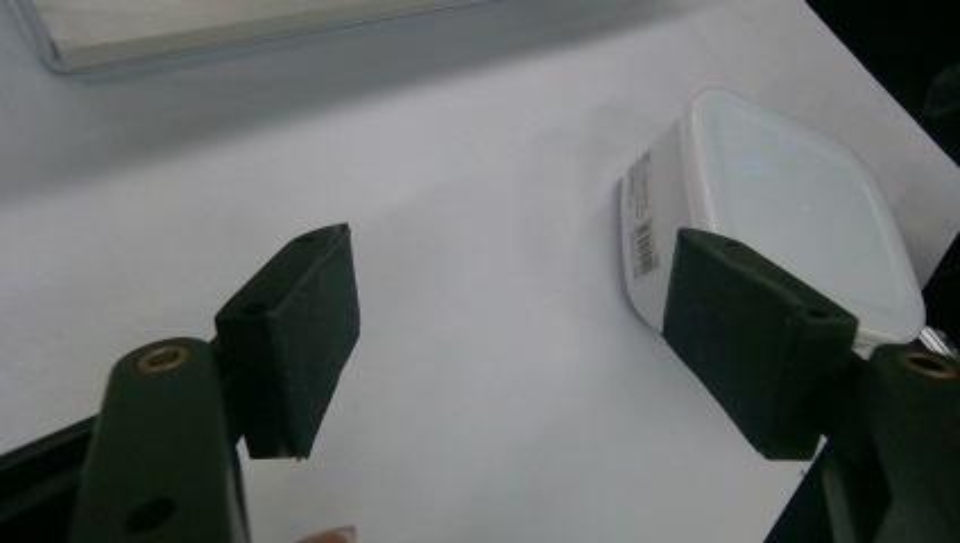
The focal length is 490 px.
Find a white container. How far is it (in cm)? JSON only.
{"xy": [741, 175], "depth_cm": 21.0}
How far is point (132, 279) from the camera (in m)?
0.16
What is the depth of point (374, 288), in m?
0.20
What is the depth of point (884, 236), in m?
0.23
